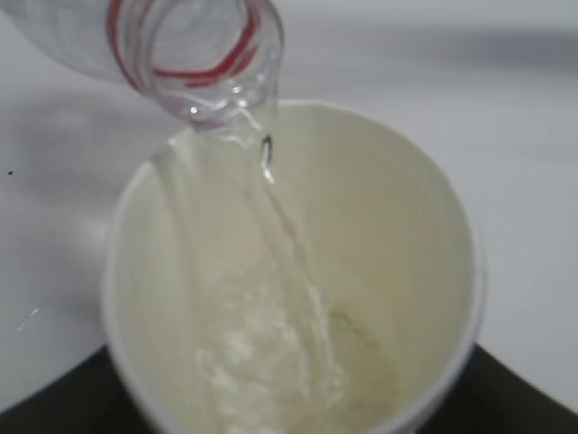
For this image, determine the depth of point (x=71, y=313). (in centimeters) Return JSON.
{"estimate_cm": 20.7}
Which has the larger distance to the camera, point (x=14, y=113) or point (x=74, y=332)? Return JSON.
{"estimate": "point (x=14, y=113)"}
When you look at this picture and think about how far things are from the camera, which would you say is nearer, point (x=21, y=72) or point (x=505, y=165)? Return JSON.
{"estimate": "point (x=505, y=165)"}
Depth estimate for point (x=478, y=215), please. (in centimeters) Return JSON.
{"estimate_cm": 23.0}
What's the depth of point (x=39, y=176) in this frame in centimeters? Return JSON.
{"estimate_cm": 26.7}
